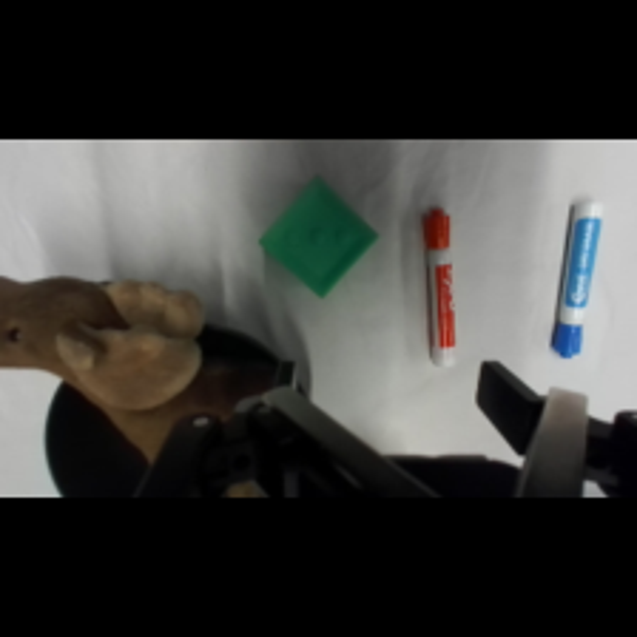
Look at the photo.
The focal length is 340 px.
How wide is the green block at pixel (319, 237), for grasping purposes?
Answer: about 5.2 centimetres
Guess how far the red pen at pixel (436, 226) is from the lens.
Answer: about 26.5 centimetres
Between the red pen at pixel (436, 226) and the green block at pixel (319, 237), what's the distance?
Answer: about 10.3 centimetres
Between the green block at pixel (319, 237) and the blue pen at pixel (587, 217), which is at greater depth?
Answer: the blue pen
